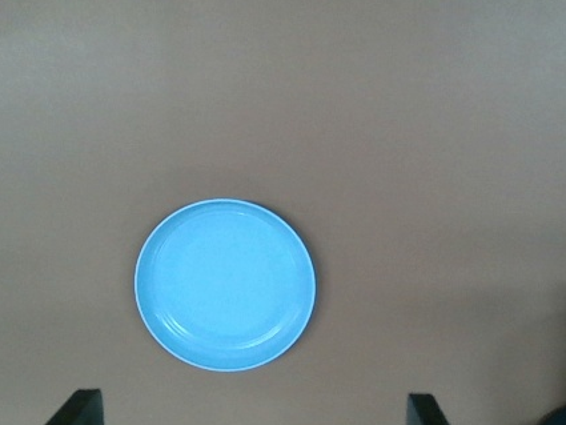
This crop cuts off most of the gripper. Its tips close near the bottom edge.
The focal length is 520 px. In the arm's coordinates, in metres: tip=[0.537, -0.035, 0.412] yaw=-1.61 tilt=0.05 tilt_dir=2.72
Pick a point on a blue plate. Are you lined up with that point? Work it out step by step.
Blue plate: at (224, 281)
Going straight down, the gripper lands at: (287, 211)
Offset right in the picture ~ -0.071 m
Offset up in the picture ~ -0.078 m
Picture right, in the arm's axes = (cos(yaw), sin(yaw)) = (cos(-1.61), sin(-1.61)) = (-0.039, -0.999)
Picture up, in the arm's axes = (-sin(yaw), cos(yaw)) = (0.999, -0.039)
Move = offset right * picture right + offset up * picture up = -0.071 * (-0.039, -0.999) + (-0.078) * (0.999, -0.039) = (-0.075, 0.074) m
New position = tip + move = (0.537, -0.035) + (-0.075, 0.074) = (0.462, 0.039) m
Distance to move = sqrt((-0.075)**2 + 0.074**2) = 0.105 m
Lined up (within 0.02 m)? 0.105 >= 0.02, so no
